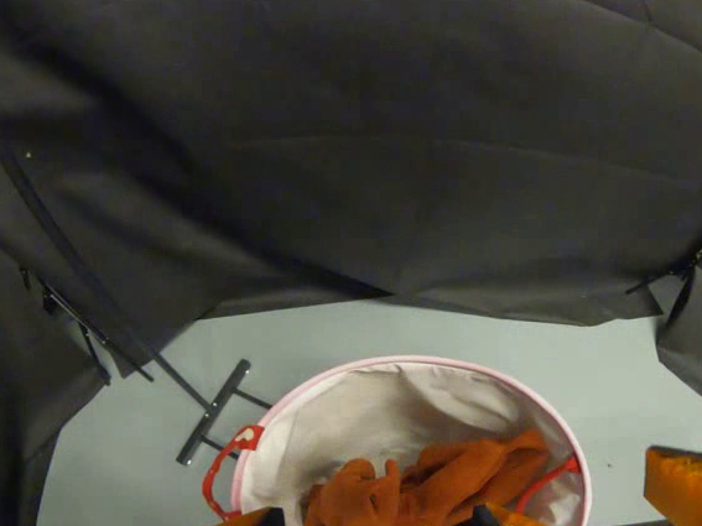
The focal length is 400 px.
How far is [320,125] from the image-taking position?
598mm

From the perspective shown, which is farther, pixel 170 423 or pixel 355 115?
pixel 170 423

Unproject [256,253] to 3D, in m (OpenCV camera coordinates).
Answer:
(-0.196, -0.028, 0.814)

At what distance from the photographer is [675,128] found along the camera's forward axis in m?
0.41

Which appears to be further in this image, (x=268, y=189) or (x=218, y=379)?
(x=218, y=379)

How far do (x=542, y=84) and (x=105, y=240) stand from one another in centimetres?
80.9

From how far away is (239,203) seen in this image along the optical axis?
0.72 metres

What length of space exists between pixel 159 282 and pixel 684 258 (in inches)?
43.31

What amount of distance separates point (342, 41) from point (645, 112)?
0.44 m

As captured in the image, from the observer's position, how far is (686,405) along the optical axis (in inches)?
30.90

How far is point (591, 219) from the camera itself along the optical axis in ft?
1.93

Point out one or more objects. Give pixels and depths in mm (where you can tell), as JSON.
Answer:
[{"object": "thin black rack pole", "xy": [181, 383], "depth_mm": 810}, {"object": "round white laundry hamper", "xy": [355, 427], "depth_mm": 557}, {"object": "foot bar", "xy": [206, 427], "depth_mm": 806}, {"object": "orange knitted garment", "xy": [424, 495]}]

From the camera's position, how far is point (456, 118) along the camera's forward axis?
1.762ft

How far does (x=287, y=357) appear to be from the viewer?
932 millimetres

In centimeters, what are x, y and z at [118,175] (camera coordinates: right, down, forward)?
(-43.1, -20.8, 63.6)

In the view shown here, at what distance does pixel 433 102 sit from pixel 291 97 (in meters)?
0.21

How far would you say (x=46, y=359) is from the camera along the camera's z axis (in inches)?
30.49

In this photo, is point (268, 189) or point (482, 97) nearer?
point (482, 97)
